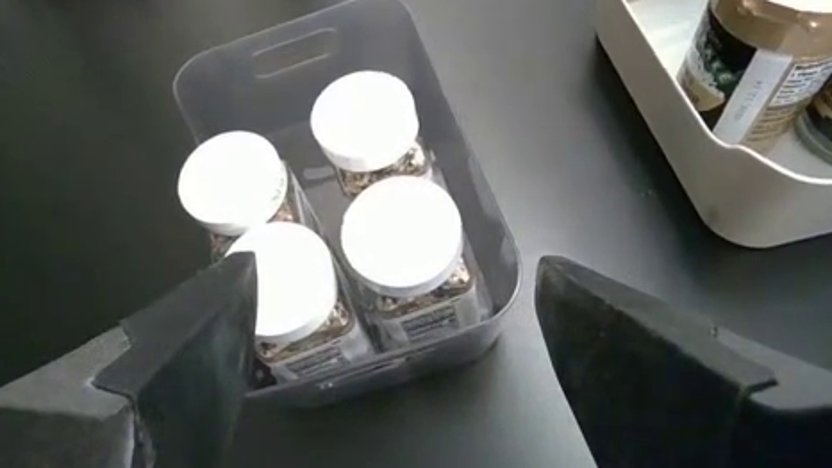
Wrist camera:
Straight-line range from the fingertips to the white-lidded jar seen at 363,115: 14 centimetres.
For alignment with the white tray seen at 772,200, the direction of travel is right.
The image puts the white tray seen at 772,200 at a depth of 25 centimetres.
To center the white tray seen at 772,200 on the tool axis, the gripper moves 17 centimetres to the right and 4 centimetres down.
